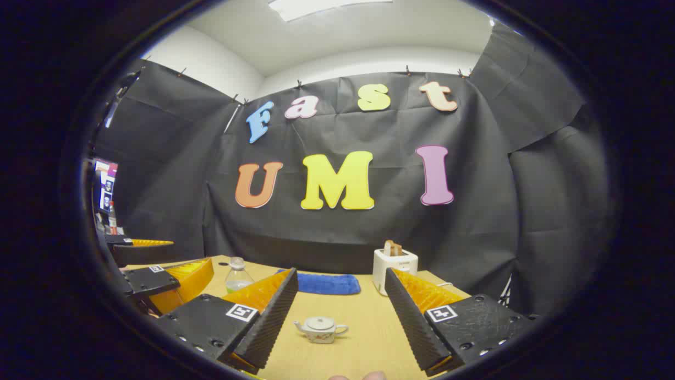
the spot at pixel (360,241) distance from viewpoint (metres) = 0.733
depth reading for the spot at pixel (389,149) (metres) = 0.800
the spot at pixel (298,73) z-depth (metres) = 1.785
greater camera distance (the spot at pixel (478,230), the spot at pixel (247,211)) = spot at pixel (247,211)
